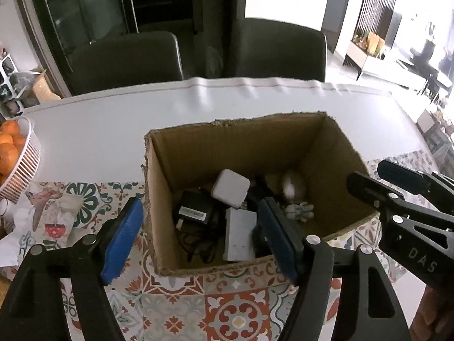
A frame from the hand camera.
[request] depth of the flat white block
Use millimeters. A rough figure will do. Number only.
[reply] 246
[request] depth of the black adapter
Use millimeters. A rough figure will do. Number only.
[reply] 267
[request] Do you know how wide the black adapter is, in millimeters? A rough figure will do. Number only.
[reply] 50
